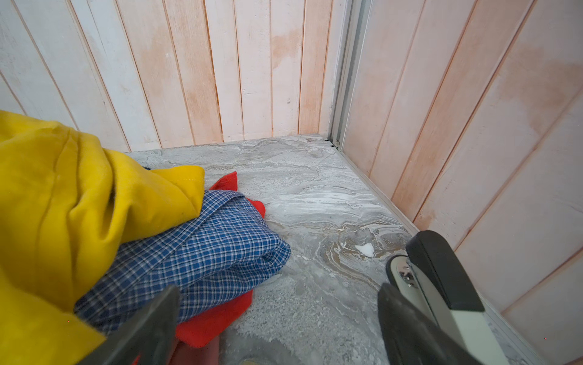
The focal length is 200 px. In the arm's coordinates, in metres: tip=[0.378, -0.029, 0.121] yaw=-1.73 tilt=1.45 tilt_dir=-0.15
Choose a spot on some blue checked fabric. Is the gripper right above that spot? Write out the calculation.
Blue checked fabric: pixel (217, 255)
Where the gripper would land: below the picture
Error right in the picture: about -0.047 m
Error up in the picture: about 0.054 m
Picture right, in the arm's axes = (cos(yaw), sin(yaw)) = (cos(-1.73), sin(-1.73)) = (-0.159, -0.987)
Picture up, in the arm's axes = (-sin(yaw), cos(yaw)) = (0.987, -0.159)
Move = error right * picture right + error up * picture up = -0.047 * (-0.159, -0.987) + 0.054 * (0.987, -0.159) = (0.061, 0.038) m
New position = tip + move = (0.378, -0.029) + (0.061, 0.038) = (0.439, 0.009) m
Distance to move = sqrt(0.061^2 + 0.038^2) = 0.072 m
Lined up (within 0.02 m)? 0.072 >= 0.02, so no
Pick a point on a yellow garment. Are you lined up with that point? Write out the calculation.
Yellow garment: pixel (82, 200)
Where the gripper would land: below the picture
Error right in the picture: about -0.104 m
Error up in the picture: about 0.036 m
Picture right, in the arm's axes = (cos(yaw), sin(yaw)) = (cos(-1.73), sin(-1.73)) = (-0.159, -0.987)
Picture up, in the arm's axes = (-sin(yaw), cos(yaw)) = (0.987, -0.159)
Move = error right * picture right + error up * picture up = -0.104 * (-0.159, -0.987) + 0.036 * (0.987, -0.159) = (0.052, 0.097) m
New position = tip + move = (0.378, -0.029) + (0.052, 0.097) = (0.430, 0.068) m
Distance to move = sqrt(0.052^2 + 0.097^2) = 0.110 m
Lined up (within 0.02 m)? 0.110 >= 0.02, so no
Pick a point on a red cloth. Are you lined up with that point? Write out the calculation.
Red cloth: pixel (197, 331)
Where the gripper would land: below the picture
Error right in the picture: about -0.058 m
Error up in the picture: about 0.016 m
Picture right, in the arm's axes = (cos(yaw), sin(yaw)) = (cos(-1.73), sin(-1.73)) = (-0.159, -0.987)
Picture up, in the arm's axes = (-sin(yaw), cos(yaw)) = (0.987, -0.159)
Move = error right * picture right + error up * picture up = -0.058 * (-0.159, -0.987) + 0.016 * (0.987, -0.159) = (0.025, 0.055) m
New position = tip + move = (0.378, -0.029) + (0.025, 0.055) = (0.403, 0.026) m
Distance to move = sqrt(0.025^2 + 0.055^2) = 0.060 m
Lined up (within 0.02 m)? 0.060 >= 0.02, so no
